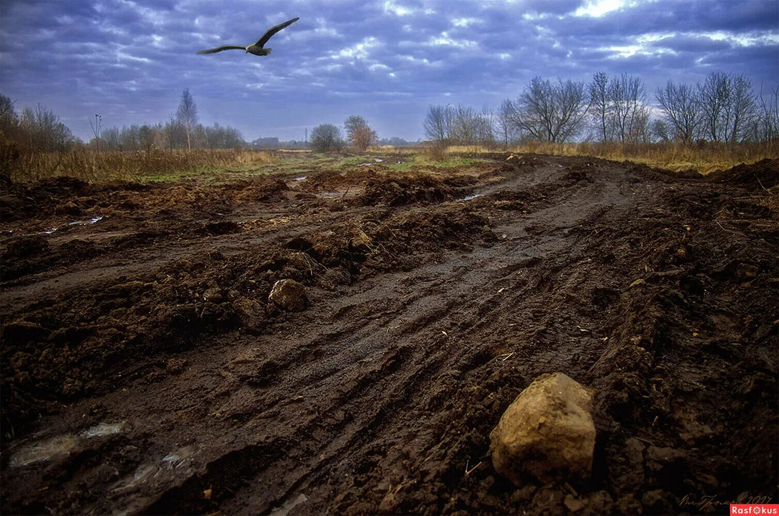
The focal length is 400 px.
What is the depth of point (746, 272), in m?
4.115
